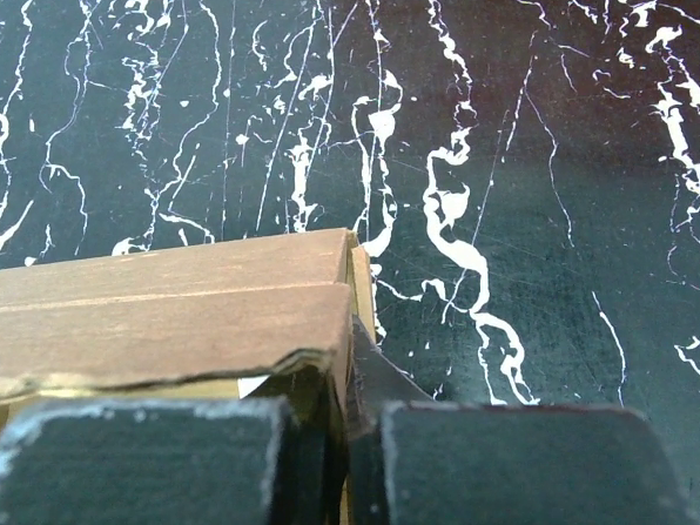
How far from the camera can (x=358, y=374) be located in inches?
3.70

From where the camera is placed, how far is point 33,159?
278 millimetres

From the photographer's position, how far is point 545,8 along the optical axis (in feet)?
0.869

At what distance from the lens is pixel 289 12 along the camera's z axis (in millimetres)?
291

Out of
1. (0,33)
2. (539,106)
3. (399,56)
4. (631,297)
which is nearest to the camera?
(631,297)

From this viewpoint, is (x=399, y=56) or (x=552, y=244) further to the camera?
(x=399, y=56)

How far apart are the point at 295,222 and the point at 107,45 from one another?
0.192 m

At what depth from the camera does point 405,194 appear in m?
0.236

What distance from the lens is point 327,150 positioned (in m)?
0.251

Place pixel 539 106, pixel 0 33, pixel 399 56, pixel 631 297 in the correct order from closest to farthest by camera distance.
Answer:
1. pixel 631 297
2. pixel 539 106
3. pixel 399 56
4. pixel 0 33

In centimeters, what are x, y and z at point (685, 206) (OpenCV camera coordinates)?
(15.7, -2.6, 21.4)

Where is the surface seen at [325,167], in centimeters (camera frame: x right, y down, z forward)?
(-1.3, -5.1, 24.7)

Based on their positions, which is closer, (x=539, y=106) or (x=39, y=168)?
(x=539, y=106)

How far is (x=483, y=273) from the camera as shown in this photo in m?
0.216

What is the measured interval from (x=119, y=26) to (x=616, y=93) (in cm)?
31.0

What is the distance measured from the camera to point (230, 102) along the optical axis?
272 millimetres

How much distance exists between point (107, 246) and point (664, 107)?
0.986ft

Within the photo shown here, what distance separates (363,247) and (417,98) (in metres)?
0.094

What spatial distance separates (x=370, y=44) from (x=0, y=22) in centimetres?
27.0

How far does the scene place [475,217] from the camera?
22.6cm

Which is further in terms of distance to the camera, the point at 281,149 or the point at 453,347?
the point at 281,149

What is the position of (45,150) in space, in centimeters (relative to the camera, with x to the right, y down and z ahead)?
(-18.7, -6.8, 27.9)

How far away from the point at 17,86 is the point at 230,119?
158mm
